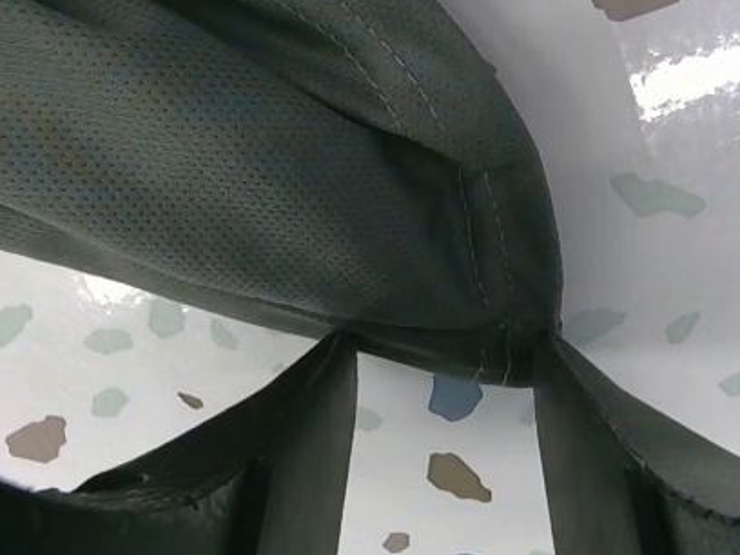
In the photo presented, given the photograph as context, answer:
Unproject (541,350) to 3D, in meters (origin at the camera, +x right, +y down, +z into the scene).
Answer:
(0.034, 0.014, 0.138)

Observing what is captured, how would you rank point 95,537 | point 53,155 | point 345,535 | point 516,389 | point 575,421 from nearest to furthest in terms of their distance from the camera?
point 95,537 < point 575,421 < point 53,155 < point 516,389 < point 345,535

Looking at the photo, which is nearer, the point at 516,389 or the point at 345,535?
the point at 516,389

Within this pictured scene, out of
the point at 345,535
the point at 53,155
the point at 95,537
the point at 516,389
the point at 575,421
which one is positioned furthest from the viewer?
the point at 345,535

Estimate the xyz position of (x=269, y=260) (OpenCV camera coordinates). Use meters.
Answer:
(-0.017, -0.003, 0.128)

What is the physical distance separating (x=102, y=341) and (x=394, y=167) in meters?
0.084

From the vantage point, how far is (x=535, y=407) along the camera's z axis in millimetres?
149

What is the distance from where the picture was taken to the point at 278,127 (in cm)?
12.1

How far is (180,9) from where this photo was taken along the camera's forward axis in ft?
0.409

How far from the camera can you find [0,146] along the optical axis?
12.1 cm

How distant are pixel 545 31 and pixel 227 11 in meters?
0.055

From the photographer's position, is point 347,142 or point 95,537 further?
point 347,142

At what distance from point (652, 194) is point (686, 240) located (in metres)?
0.012

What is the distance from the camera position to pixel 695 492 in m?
0.065

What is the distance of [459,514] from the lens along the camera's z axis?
0.589ft

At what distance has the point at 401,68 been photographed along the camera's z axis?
120 mm

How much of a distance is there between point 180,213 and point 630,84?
0.081m

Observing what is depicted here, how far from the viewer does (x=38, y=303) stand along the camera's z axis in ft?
0.553

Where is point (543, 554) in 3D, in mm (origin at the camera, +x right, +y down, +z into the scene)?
(45, 72, 182)

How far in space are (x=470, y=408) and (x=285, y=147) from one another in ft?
0.250

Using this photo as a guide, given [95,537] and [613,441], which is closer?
[95,537]

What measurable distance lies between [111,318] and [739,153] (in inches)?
5.36

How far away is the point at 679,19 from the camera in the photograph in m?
0.116
